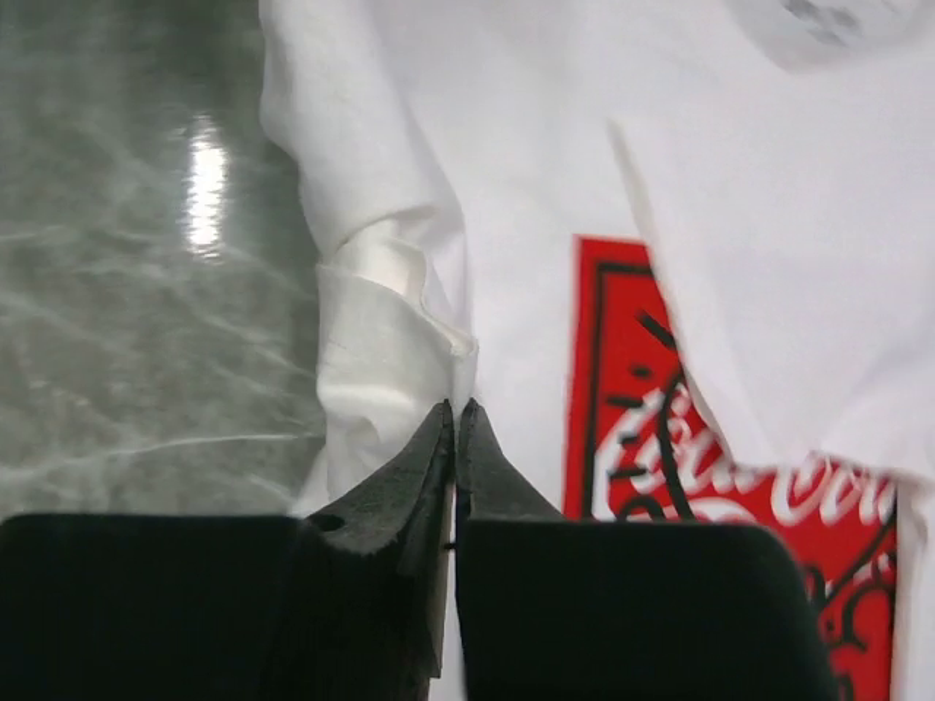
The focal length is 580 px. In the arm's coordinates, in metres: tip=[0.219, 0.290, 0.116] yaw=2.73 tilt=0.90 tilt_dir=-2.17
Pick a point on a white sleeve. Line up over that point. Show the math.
White sleeve: at (377, 197)
Spot straight below the gripper: (412, 388)
Gap right in the picture ≈ -0.019 m
Gap up in the picture ≈ 0.064 m
Picture right, in the arm's axes = (cos(yaw), sin(yaw)) = (cos(2.73), sin(2.73)) = (-0.916, 0.400)
Picture up, in the arm's axes = (-sin(yaw), cos(yaw)) = (-0.400, -0.916)
Move = gap right × picture right + gap up × picture up = -0.019 × (-0.916, 0.400) + 0.064 × (-0.400, -0.916) = (-0.008, -0.066) m
Goal = tip + move = (0.219, 0.290) + (-0.008, -0.066) = (0.211, 0.224) m
Length of the move = √((-0.008)² + (-0.066)²) = 0.066 m
Lined up already (within 0.02 m)? 0.066 ≥ 0.02, so no
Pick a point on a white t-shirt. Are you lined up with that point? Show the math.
White t-shirt: at (494, 152)
Spot straight below the gripper: (412, 388)
Gap right in the picture ≈ 0.036 m
Gap up in the picture ≈ 0.106 m
Picture right, in the arm's axes = (cos(yaw), sin(yaw)) = (cos(2.73), sin(2.73)) = (-0.916, 0.400)
Picture up, in the arm's axes = (-sin(yaw), cos(yaw)) = (-0.400, -0.916)
Move = gap right × picture right + gap up × picture up = 0.036 × (-0.916, 0.400) + 0.106 × (-0.400, -0.916) = (-0.075, -0.083) m
Goal = tip + move = (0.219, 0.290) + (-0.075, -0.083) = (0.144, 0.207) m
Length of the move = √((-0.075)² + (-0.083)²) = 0.112 m
Lined up (within 0.02 m)? 0.112 ≥ 0.02, so no
